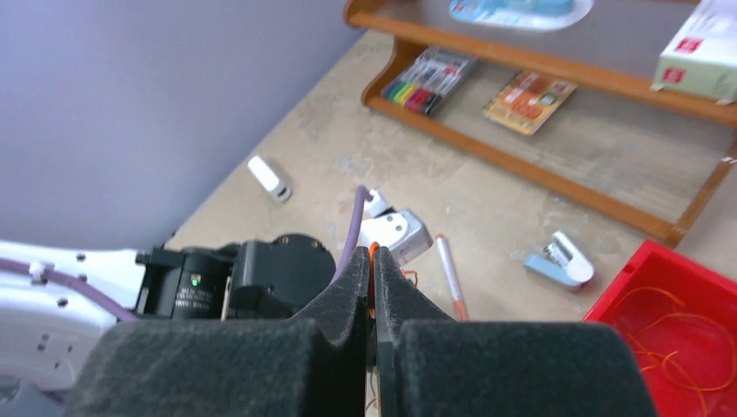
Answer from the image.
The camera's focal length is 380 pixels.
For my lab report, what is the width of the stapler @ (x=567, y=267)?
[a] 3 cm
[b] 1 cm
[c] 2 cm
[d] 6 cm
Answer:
[d]
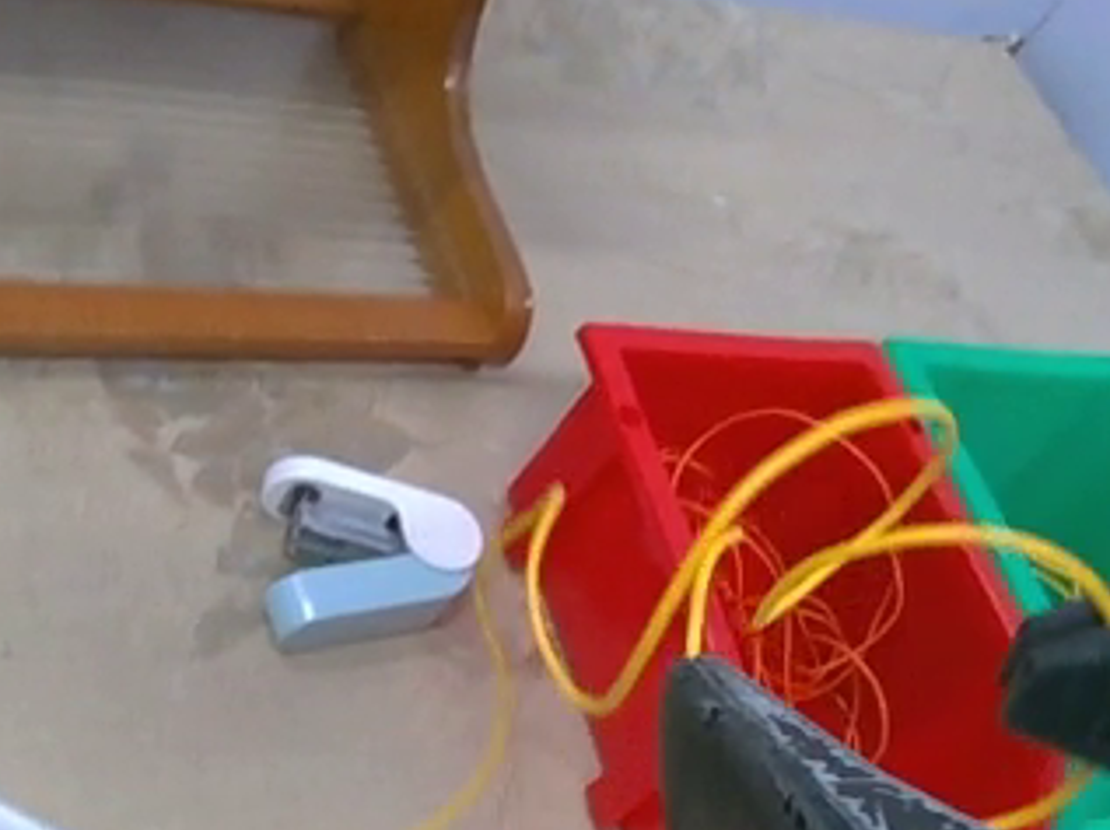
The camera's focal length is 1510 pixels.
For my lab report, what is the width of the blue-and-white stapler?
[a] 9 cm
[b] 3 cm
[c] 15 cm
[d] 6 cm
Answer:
[d]
